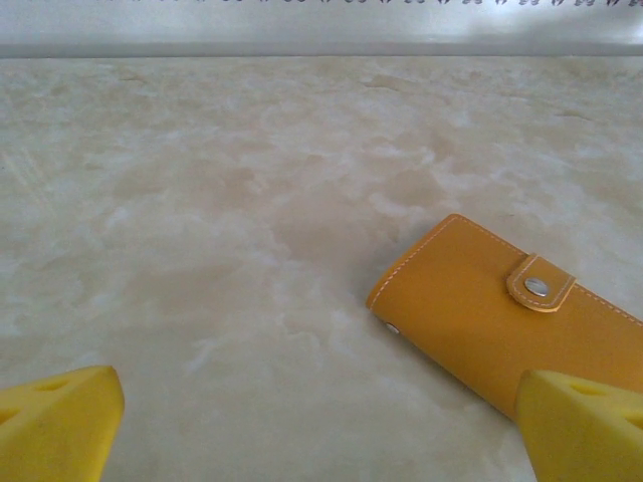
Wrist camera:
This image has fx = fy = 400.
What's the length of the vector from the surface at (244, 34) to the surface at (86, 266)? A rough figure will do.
about 30 centimetres
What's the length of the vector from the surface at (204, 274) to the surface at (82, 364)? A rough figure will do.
about 7 centimetres
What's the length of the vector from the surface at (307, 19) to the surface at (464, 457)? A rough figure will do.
about 40 centimetres
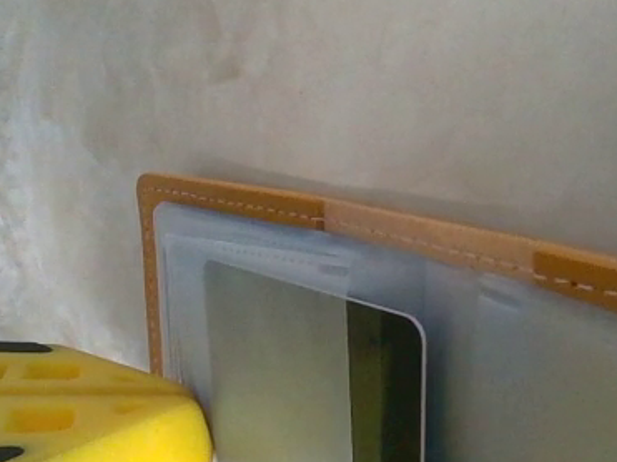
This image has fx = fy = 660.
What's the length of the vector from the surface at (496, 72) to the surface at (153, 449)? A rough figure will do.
about 9 centimetres
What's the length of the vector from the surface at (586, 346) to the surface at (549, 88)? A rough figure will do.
about 3 centimetres
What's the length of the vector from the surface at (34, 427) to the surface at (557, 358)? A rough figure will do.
about 9 centimetres
